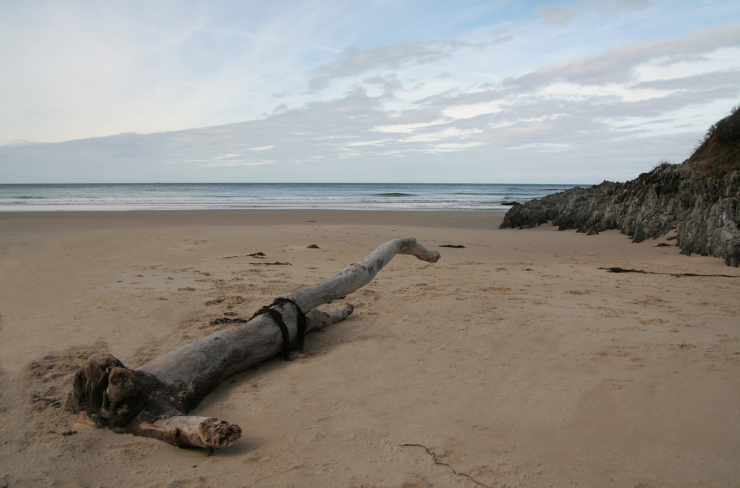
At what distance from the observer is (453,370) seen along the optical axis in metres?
3.13

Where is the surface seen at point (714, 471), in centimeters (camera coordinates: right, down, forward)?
(161, 106, 196)

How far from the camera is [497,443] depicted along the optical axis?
222 centimetres

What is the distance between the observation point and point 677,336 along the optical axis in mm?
3676

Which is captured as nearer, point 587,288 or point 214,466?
point 214,466

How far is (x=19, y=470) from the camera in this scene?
6.58 ft

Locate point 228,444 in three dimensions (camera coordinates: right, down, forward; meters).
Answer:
(-0.70, 0.99, 2.09)

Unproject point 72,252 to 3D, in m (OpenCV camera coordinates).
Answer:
(-5.57, 0.17, 7.91)

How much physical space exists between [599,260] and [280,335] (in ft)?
23.4

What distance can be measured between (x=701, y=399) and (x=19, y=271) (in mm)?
7998

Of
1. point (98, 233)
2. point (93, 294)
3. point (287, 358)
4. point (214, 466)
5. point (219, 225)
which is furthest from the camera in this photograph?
point (219, 225)

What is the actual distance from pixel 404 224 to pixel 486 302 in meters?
10.4

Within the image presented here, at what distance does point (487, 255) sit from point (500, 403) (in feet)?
20.7

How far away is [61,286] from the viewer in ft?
17.4

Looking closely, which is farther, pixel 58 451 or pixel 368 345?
pixel 368 345

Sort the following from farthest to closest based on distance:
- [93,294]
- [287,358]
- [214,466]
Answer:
[93,294] → [287,358] → [214,466]

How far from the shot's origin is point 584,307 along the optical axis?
4.70 metres

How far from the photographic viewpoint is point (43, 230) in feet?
38.9

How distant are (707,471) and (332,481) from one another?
1.75 m

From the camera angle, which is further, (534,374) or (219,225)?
(219,225)

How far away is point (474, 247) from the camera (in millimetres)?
9727

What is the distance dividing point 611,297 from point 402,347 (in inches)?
122

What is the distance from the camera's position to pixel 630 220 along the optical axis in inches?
459
